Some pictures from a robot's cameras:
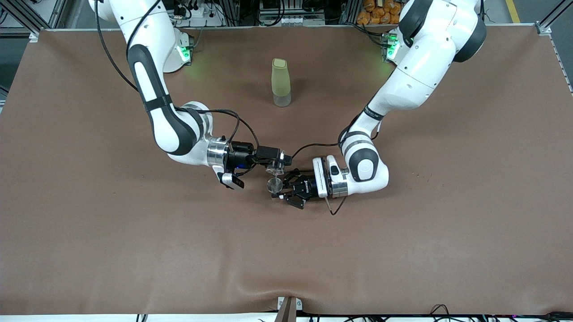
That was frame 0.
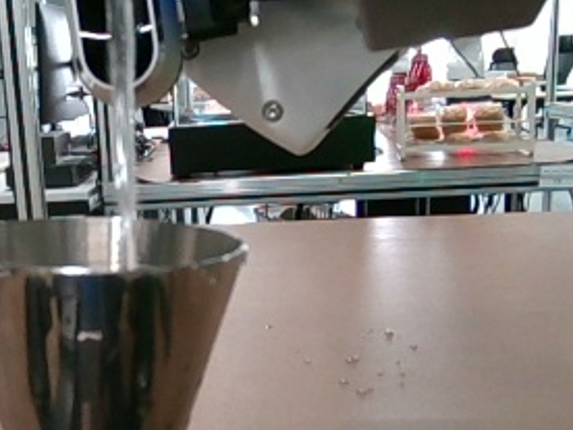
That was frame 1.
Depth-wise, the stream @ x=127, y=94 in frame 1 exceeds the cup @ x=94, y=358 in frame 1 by 8.2 centimeters.
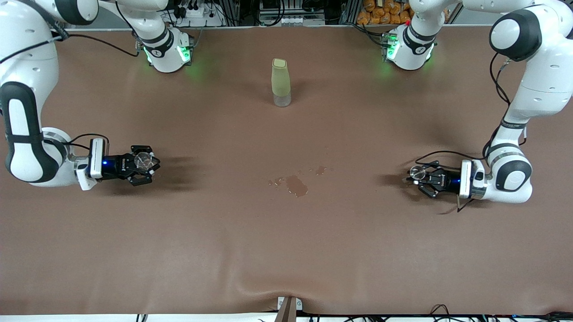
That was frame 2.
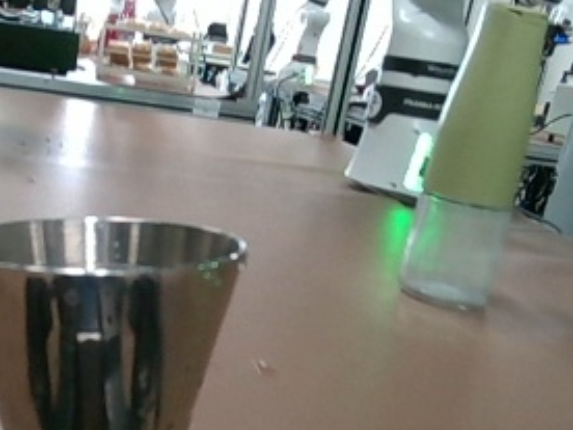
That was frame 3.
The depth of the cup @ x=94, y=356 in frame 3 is 9.8 centimeters.
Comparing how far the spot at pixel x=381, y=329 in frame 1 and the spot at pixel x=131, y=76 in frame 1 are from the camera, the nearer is the spot at pixel x=131, y=76 in frame 1.
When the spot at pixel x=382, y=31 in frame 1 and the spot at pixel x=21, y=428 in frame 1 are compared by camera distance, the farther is the spot at pixel x=382, y=31 in frame 1.
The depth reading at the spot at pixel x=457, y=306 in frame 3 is 67.2 centimeters.
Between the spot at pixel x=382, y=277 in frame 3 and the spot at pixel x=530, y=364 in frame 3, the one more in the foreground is the spot at pixel x=530, y=364 in frame 3.
